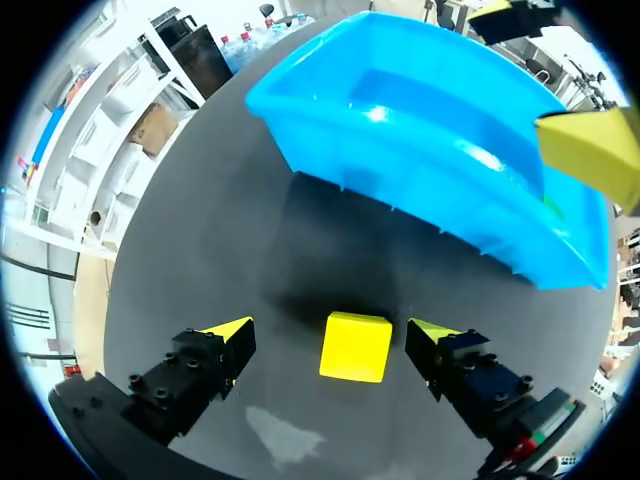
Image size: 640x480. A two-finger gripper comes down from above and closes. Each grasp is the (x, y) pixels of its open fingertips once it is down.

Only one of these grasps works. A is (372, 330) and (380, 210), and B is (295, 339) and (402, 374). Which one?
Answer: B

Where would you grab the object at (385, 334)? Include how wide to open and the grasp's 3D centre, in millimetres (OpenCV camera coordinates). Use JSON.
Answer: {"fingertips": [[308, 333], [399, 345]], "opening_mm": 53, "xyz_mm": [14, 54, 109]}

